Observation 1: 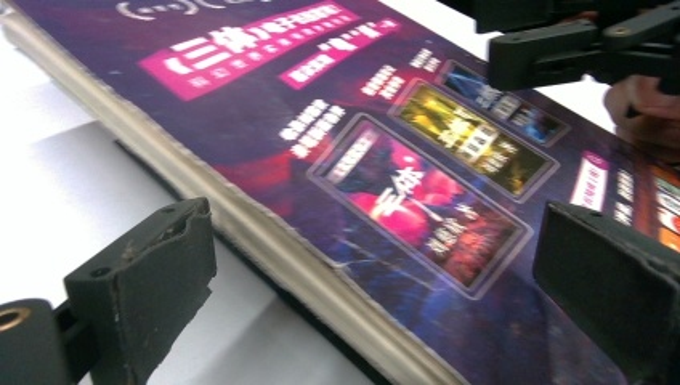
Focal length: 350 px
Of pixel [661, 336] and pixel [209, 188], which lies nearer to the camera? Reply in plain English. Pixel [661, 336] is nearer.
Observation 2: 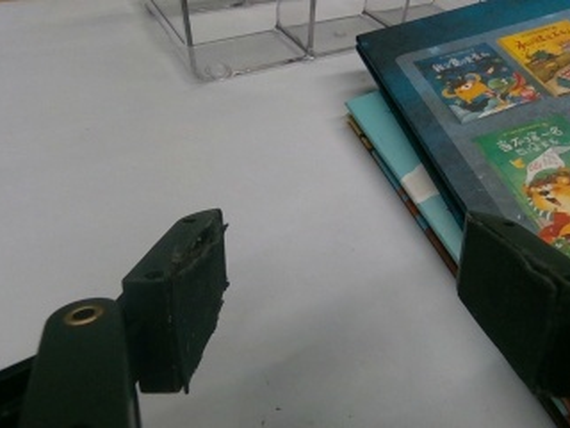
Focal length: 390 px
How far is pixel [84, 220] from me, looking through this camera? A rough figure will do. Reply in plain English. 163 mm or so.
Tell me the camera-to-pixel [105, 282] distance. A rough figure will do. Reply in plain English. Pixel [105, 282] sits about 145 mm away.
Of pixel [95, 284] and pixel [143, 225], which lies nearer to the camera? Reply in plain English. Pixel [95, 284] is closest.
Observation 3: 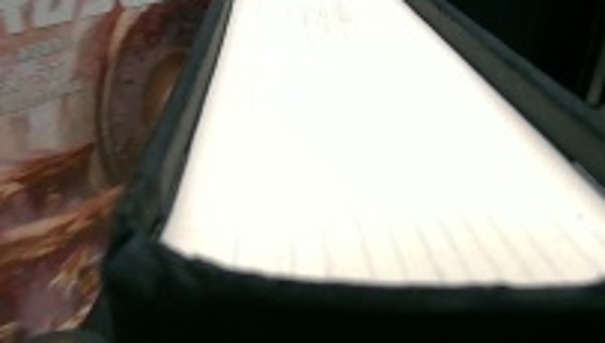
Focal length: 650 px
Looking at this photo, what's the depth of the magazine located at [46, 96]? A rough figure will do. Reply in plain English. The depth is 255 mm.
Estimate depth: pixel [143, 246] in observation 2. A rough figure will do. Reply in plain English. Around 162 mm.
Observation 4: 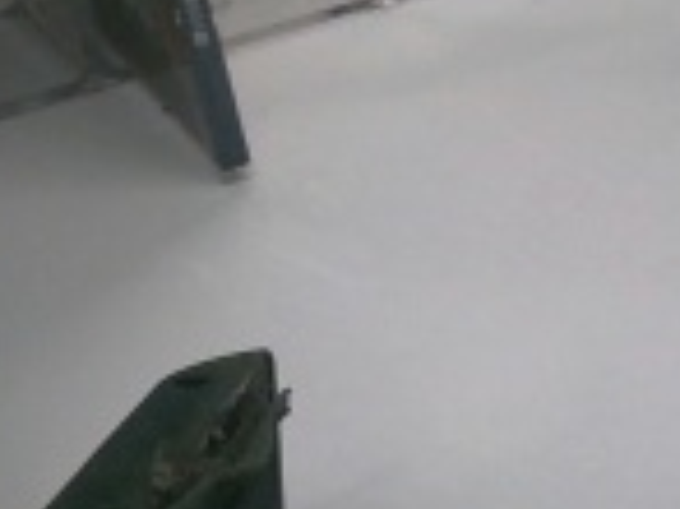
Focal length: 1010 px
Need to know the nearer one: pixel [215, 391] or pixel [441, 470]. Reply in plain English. Pixel [215, 391], I think.
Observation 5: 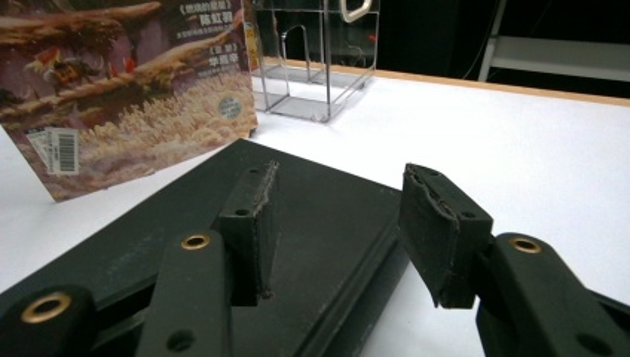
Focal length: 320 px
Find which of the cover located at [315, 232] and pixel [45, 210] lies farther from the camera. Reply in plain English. That's pixel [45, 210].
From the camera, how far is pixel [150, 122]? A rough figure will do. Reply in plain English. Its depth is about 270 mm.
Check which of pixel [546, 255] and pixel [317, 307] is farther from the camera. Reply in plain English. That would be pixel [317, 307].
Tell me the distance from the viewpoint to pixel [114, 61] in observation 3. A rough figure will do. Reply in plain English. That's 282 mm.
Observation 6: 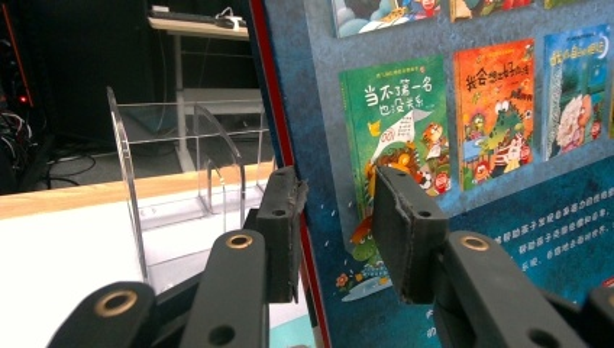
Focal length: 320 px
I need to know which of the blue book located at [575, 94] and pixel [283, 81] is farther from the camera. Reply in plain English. The blue book located at [575, 94] lies farther out.
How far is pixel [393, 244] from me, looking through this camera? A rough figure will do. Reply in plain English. The depth is 84 mm.
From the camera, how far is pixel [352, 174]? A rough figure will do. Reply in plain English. It's 99 mm away.
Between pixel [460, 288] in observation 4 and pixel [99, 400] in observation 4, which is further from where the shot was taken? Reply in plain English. Pixel [460, 288] in observation 4 lies farther out.
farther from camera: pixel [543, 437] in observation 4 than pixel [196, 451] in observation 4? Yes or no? yes
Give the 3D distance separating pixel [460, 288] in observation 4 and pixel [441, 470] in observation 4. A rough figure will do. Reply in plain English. Best guess: 58 mm.
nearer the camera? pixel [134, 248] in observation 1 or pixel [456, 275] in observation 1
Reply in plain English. Should be pixel [134, 248] in observation 1.
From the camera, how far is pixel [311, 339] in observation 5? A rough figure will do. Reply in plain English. Roughly 125 mm.
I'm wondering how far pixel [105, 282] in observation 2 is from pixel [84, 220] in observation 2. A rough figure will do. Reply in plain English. roughly 33 mm
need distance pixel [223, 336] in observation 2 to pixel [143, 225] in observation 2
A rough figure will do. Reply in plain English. About 62 mm.
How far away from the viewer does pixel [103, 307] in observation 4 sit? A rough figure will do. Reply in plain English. About 220 mm from the camera.
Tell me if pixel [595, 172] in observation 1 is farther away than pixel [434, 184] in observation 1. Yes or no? yes
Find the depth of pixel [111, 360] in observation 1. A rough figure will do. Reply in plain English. Its depth is about 66 mm.
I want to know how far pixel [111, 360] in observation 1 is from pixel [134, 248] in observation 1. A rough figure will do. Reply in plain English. Looks like 21 mm.
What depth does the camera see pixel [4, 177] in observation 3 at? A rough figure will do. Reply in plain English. About 243 mm from the camera.
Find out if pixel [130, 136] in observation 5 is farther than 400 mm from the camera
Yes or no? no
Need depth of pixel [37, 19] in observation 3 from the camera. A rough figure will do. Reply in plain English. Around 246 mm.
